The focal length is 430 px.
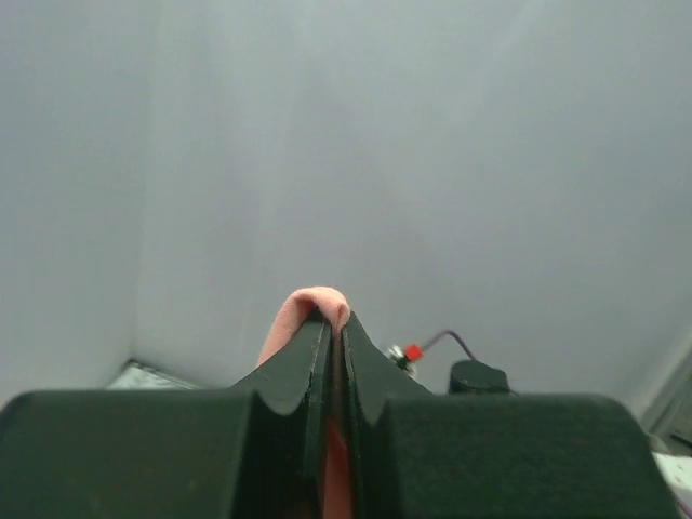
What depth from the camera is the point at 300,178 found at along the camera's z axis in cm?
75.5

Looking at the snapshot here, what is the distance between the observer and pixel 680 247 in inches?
26.93

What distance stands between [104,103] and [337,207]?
40.6 centimetres

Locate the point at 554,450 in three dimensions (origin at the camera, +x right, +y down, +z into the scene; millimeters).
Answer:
(16, 14, 31)

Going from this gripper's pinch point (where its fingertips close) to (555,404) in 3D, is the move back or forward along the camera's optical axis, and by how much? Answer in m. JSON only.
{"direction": "back", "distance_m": 0.116}

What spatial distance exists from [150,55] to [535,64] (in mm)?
624

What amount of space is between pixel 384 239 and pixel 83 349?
0.594m

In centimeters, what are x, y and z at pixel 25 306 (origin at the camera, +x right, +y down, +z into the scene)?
(-46.2, 6.4, 62.1)

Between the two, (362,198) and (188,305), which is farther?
(188,305)

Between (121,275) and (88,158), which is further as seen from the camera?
(121,275)

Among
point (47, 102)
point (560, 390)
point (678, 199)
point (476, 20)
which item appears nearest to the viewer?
point (47, 102)

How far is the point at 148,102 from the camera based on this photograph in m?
0.751

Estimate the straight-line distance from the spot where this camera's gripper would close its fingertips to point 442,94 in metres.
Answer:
0.612

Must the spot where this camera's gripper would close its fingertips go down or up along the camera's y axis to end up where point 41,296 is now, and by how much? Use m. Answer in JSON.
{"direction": "down", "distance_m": 0.033}

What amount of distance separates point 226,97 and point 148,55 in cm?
14.6

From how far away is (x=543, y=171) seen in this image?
2.229 feet

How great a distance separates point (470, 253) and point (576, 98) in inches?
11.32

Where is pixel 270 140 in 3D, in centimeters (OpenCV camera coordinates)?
(-11.6, -21.5, 73.9)

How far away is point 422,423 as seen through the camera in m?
0.032

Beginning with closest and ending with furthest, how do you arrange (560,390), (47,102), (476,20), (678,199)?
(47,102)
(476,20)
(678,199)
(560,390)

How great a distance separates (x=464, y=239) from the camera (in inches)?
29.22

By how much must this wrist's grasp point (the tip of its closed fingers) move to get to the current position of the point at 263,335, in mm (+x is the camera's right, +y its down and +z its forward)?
(-154, 134, 742)

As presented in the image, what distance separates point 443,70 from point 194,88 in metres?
0.421

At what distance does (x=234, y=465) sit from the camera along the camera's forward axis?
0.030 meters

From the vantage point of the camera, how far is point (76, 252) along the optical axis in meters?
0.691

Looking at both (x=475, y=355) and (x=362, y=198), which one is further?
(x=475, y=355)

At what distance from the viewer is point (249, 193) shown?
0.782 meters
